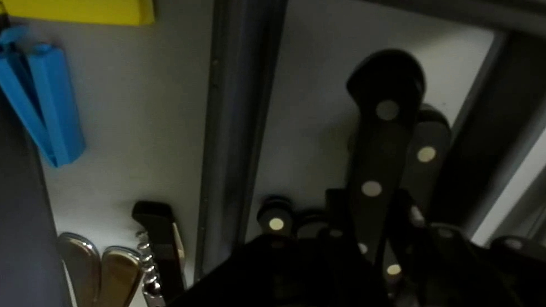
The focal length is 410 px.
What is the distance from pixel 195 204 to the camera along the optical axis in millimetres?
218

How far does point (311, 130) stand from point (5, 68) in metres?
0.128

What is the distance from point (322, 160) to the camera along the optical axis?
0.639 ft

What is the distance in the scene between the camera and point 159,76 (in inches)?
7.12

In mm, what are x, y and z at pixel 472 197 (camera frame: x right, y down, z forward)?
(80, 18, 160)

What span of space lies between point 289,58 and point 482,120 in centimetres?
8.1

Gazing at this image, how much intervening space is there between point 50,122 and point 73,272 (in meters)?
0.118

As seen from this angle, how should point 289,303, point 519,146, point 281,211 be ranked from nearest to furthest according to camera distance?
point 289,303 < point 519,146 < point 281,211

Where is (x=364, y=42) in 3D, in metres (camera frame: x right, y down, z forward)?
(0.036, -0.044, 0.161)

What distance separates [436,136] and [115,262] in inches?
7.58

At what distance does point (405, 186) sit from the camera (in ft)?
0.567

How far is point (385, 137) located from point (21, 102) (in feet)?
0.493

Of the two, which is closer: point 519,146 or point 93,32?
point 519,146

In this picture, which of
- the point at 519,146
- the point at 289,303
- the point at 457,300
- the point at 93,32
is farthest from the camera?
the point at 93,32

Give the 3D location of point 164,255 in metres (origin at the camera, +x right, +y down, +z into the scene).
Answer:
(-0.061, 0.058, 0.232)

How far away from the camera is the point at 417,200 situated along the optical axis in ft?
0.581

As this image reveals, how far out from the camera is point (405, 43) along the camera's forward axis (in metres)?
0.158

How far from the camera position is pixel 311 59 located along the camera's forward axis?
168mm

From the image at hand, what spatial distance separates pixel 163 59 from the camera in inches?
6.93

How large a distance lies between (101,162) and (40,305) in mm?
118

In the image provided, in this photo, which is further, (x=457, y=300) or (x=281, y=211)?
(x=281, y=211)

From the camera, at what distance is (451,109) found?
0.556 ft

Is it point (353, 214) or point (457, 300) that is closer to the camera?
point (457, 300)
